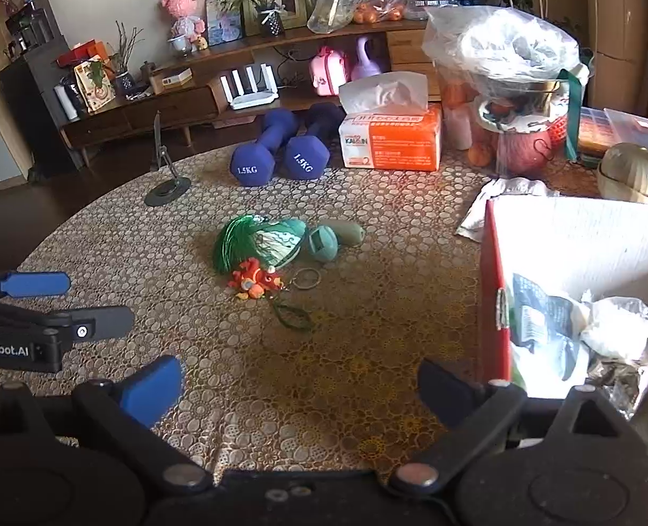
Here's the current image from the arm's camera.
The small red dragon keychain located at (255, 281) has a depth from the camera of 15.1in.
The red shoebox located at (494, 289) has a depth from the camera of 8.9in.
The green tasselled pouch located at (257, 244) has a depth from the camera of 15.6in.
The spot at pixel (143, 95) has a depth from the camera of 70.8in.
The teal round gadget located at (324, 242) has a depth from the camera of 15.7in.
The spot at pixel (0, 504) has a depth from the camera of 1.4in.
